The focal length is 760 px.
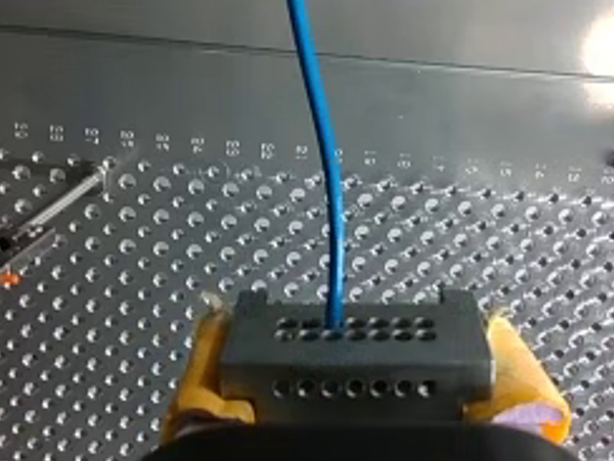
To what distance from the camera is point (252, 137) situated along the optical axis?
43.8 centimetres

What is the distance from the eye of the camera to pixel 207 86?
0.430 metres

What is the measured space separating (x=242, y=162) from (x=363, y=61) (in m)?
0.090

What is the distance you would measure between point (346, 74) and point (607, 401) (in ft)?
0.880

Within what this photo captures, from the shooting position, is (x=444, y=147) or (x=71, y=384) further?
(x=71, y=384)

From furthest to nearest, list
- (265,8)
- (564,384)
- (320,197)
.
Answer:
(564,384)
(320,197)
(265,8)

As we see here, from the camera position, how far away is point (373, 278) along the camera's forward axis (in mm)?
461

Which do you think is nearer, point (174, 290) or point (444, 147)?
point (444, 147)

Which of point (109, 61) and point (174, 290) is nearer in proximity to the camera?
point (109, 61)

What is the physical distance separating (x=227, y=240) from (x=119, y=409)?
0.136m

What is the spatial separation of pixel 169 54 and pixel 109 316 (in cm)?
16.5

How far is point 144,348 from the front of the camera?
0.482 metres

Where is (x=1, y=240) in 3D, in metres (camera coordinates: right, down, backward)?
(-0.132, 0.004, -0.336)

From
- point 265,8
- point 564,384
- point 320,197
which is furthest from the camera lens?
point 564,384

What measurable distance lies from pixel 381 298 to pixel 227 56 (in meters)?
0.170

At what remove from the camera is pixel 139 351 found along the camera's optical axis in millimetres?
483

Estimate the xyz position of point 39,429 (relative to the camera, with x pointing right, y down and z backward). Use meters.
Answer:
(-0.173, 0.129, -0.500)

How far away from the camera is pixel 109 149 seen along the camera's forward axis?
44.3 cm

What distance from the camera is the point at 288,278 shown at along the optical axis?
463mm

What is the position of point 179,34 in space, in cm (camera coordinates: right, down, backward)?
(-7.0, -10.8, -42.2)

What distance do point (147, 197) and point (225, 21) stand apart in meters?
0.113

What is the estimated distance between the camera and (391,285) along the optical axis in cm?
46.2

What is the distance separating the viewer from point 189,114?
436 millimetres
